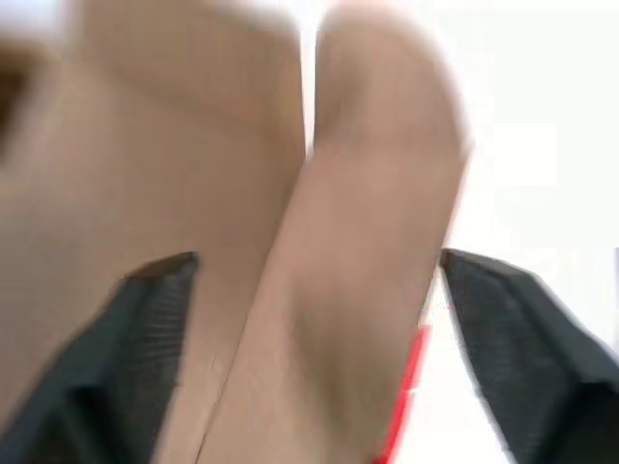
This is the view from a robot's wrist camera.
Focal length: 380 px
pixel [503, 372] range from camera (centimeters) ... 7.0
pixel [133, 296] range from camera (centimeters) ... 7.0
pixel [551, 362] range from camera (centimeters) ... 6.0
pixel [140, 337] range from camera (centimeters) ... 6.4
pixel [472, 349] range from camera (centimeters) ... 8.2
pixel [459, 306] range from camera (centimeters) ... 9.0
